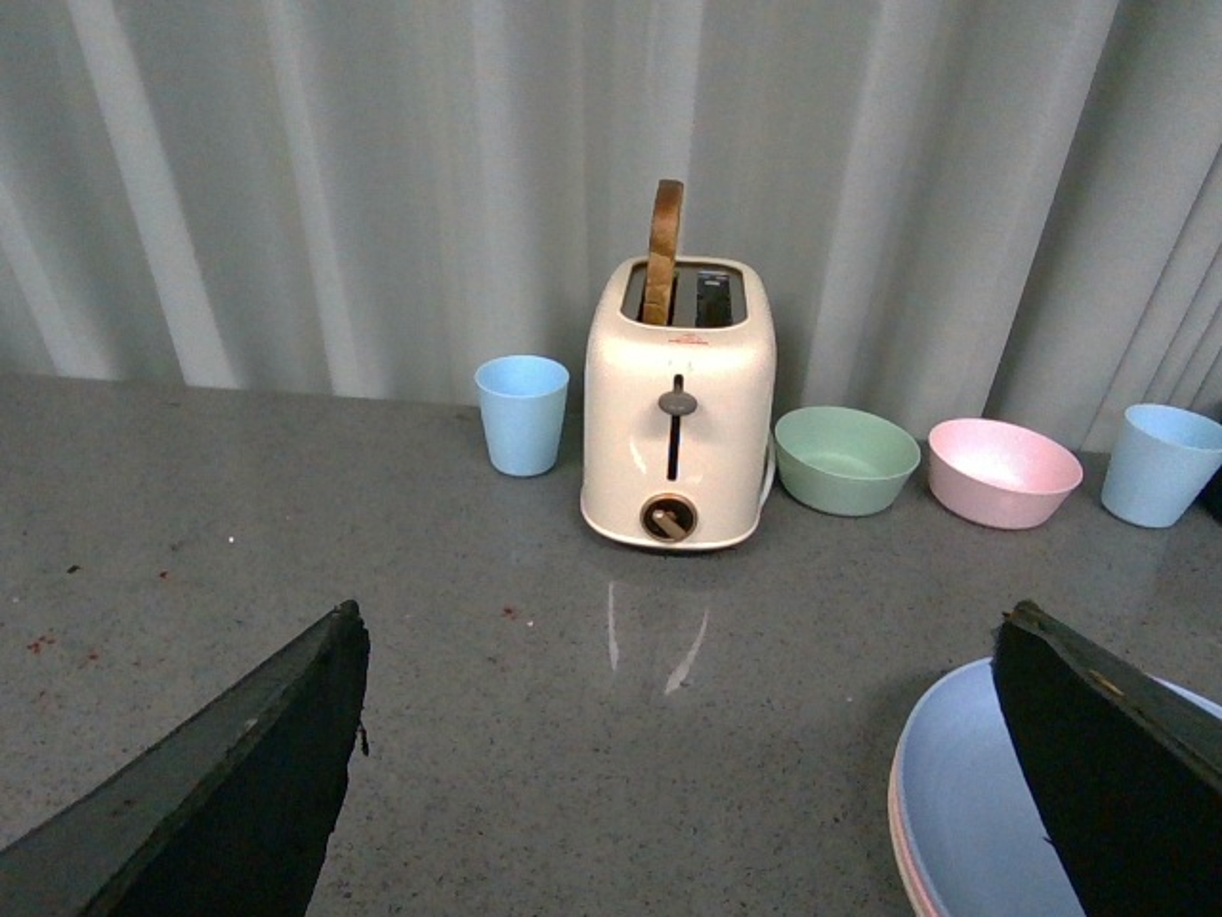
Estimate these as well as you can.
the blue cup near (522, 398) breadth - 0.066 m
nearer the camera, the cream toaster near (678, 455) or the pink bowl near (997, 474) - the cream toaster
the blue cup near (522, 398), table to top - 0.085 m
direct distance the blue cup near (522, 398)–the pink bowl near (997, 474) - 0.425 m
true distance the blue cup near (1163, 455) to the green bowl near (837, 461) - 0.251 m
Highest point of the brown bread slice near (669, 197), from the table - 0.242 m
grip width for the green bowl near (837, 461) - 0.113 m
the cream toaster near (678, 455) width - 0.123 m
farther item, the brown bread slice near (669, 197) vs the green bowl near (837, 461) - the green bowl
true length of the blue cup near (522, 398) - 0.106 m
